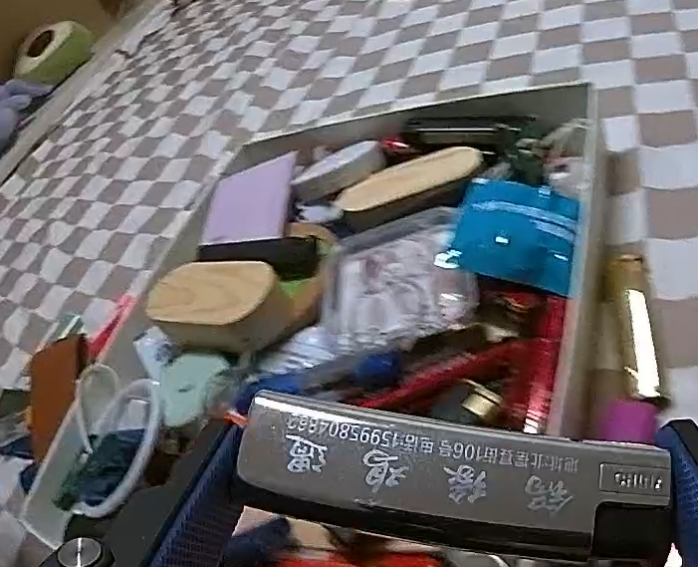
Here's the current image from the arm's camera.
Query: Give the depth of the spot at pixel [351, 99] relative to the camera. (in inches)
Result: 21.4 in.
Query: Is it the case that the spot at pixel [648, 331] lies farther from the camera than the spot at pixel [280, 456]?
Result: Yes.
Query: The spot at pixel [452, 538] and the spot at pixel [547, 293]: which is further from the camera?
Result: The spot at pixel [547, 293].
